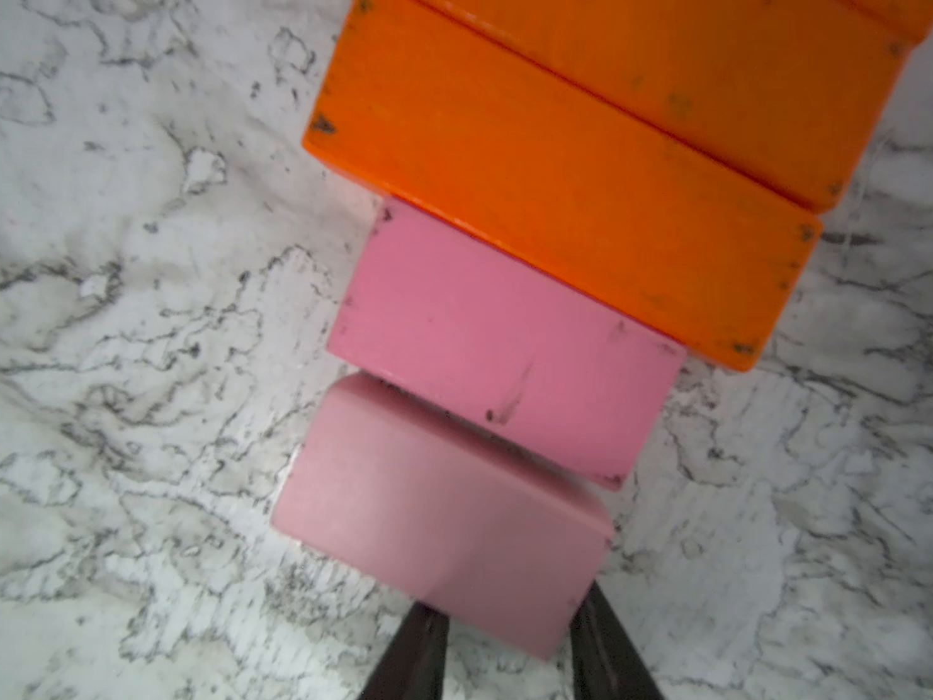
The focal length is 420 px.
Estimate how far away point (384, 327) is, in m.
0.076
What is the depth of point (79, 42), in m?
0.085
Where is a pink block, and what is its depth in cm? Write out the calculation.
Position in the image: (456, 321)
Edge pixels: (356, 271), (655, 419)
Span in pixels = √((655 − 356)² + (419 − 271)²) = 334 px
True span ≈ 5.9 cm
Depth = focal length × true span / span in pixels = 420 × 5.9 / 334 = 7.4 cm
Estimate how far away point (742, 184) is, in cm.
7.4
